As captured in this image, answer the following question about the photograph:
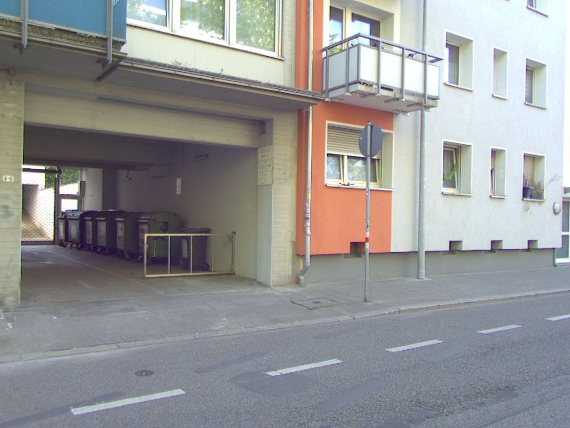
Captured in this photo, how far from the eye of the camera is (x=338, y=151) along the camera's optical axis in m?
11.6

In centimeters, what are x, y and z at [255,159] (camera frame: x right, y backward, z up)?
(-65, -1054, 113)

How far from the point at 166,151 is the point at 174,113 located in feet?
16.5

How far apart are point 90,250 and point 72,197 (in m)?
6.92

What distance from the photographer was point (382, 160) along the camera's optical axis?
1222 cm

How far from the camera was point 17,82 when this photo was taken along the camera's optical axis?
7.04m

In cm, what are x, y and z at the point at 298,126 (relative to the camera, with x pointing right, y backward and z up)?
(26, -1042, 179)

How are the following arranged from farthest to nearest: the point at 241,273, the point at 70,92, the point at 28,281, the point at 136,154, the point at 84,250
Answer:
the point at 84,250 → the point at 136,154 → the point at 241,273 → the point at 28,281 → the point at 70,92

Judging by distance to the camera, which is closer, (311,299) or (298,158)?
(311,299)

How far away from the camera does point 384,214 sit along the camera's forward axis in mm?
12010

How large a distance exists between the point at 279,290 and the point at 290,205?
182cm

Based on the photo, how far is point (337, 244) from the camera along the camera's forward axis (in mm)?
11069

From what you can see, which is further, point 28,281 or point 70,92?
point 28,281

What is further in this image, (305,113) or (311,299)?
(305,113)

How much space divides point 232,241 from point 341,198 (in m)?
2.70

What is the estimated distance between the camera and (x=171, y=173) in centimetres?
1425

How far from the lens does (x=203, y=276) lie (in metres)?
10.4

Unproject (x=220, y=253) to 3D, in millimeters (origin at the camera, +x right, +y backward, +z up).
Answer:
(-1625, -11968, -942)

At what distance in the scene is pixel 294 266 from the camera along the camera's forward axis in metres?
10.5

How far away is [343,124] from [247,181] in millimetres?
2543

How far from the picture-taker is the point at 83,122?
818 centimetres

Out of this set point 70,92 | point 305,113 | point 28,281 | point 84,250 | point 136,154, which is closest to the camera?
point 70,92

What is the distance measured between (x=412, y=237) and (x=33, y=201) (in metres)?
25.5
